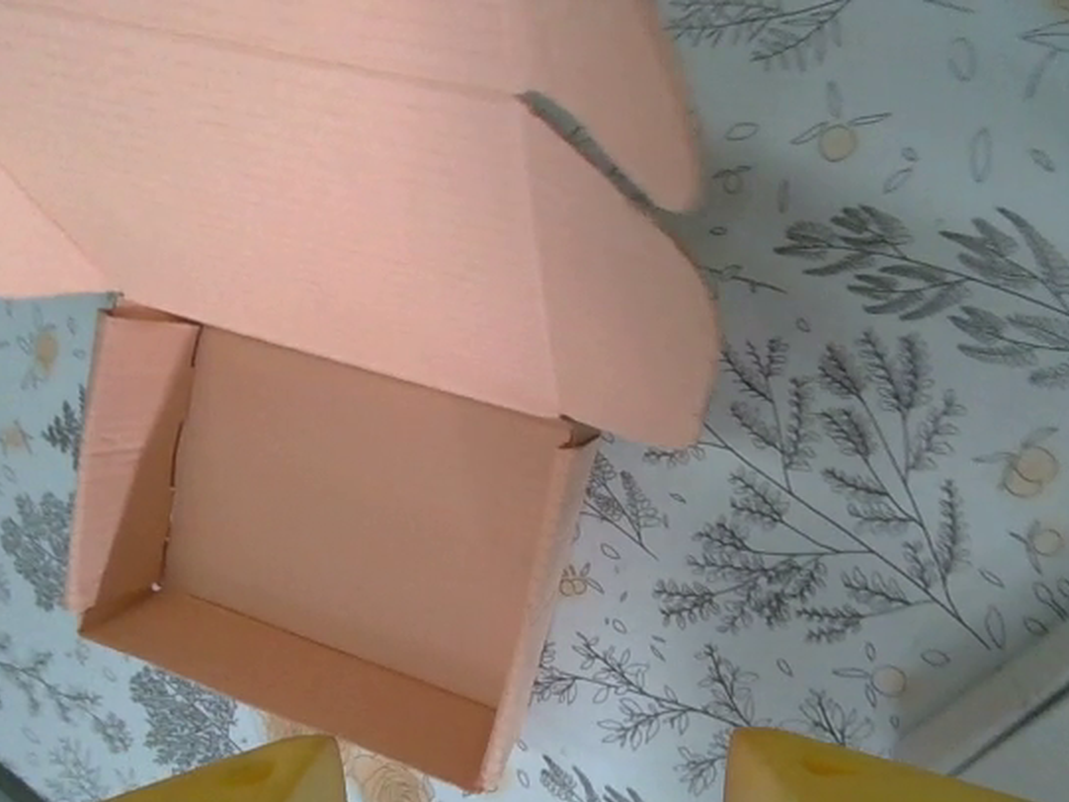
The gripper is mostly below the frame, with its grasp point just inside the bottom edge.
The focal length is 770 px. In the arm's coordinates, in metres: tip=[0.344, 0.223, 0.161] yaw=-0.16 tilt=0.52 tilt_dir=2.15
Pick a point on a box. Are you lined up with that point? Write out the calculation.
Box: at (336, 455)
Spot straight below the gripper: (707, 560)
Error right in the picture ≈ -0.121 m
Error up in the picture ≈ 0.032 m
Picture right, in the arm's axes = (cos(yaw), sin(yaw)) = (cos(-0.16), sin(-0.16)) = (0.987, -0.159)
Picture up, in the arm's axes = (-sin(yaw), cos(yaw)) = (0.159, 0.987)
Move = error right × picture right + error up × picture up = -0.121 × (0.987, -0.159) + 0.032 × (0.159, 0.987) = (-0.114, 0.051) m
Goal = tip + move = (0.344, 0.223) + (-0.114, 0.051) = (0.230, 0.274) m
Length of the move = √((-0.114)² + 0.051²) = 0.125 m
Lined up (within 0.02 m)? 0.125 ≥ 0.02, so no
